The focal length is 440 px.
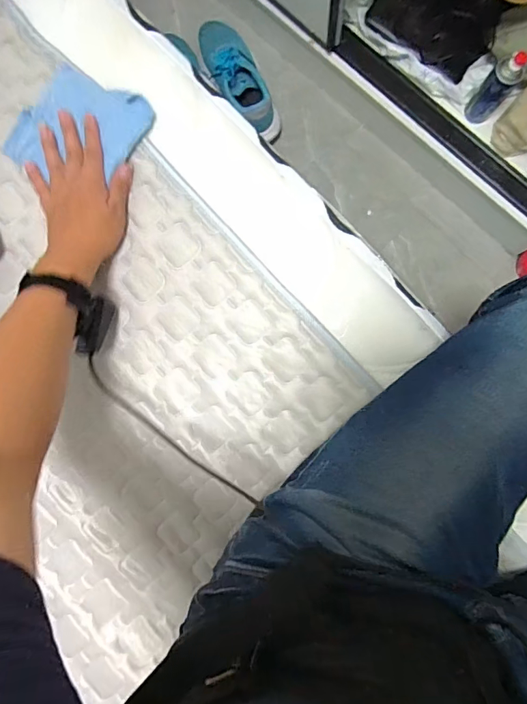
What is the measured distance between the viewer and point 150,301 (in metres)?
0.559

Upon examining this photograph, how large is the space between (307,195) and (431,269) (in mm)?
622

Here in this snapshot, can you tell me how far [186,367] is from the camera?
56.0 centimetres

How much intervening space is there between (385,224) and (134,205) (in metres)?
0.701

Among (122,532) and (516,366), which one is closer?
(516,366)

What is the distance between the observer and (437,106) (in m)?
0.889

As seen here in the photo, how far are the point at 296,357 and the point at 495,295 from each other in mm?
246

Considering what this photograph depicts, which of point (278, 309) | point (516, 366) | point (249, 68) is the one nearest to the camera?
point (516, 366)

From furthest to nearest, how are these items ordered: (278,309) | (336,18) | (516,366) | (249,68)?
(249,68), (336,18), (278,309), (516,366)

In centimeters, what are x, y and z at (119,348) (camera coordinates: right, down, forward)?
(-18.6, -0.5, 56.3)

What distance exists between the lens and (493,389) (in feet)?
1.344

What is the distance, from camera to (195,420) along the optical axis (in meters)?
0.563

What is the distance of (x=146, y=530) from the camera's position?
56.0 centimetres

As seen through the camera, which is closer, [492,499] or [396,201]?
[492,499]

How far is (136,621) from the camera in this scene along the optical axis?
559 mm

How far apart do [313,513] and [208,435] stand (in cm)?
19.1

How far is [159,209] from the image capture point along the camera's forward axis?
0.557 metres

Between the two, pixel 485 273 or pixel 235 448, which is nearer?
pixel 235 448

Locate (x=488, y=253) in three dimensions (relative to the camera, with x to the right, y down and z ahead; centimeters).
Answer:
(50.3, -22.0, 97.4)

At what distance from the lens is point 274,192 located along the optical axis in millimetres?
549

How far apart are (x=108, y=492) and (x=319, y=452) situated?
0.921 ft

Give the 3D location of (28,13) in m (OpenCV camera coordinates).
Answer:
(-0.307, -0.442, 0.570)

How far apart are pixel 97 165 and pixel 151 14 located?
0.779m
